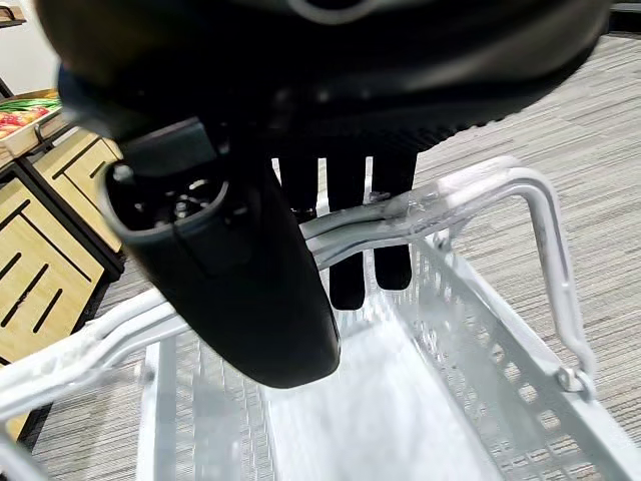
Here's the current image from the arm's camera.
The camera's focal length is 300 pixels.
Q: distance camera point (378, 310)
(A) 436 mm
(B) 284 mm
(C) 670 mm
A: A
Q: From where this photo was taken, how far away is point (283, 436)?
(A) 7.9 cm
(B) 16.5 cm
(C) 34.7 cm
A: C
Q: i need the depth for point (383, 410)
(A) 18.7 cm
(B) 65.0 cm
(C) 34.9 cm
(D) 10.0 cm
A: C
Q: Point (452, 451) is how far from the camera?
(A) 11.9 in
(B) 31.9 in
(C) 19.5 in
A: A
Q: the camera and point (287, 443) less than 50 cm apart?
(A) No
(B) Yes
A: B
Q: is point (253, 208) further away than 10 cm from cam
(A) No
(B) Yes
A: A
